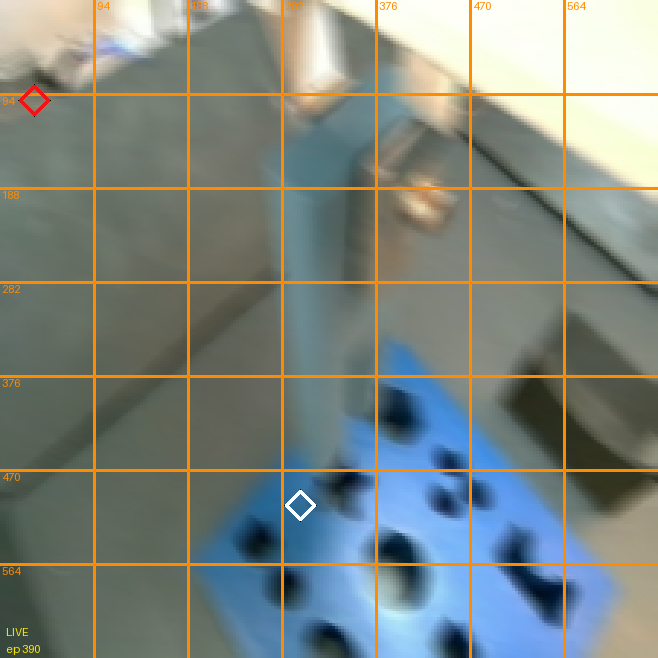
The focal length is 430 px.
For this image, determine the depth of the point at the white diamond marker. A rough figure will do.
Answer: 33 centimetres.
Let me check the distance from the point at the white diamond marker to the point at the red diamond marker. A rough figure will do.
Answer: 64 centimetres.
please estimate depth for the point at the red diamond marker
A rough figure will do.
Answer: 64 centimetres.
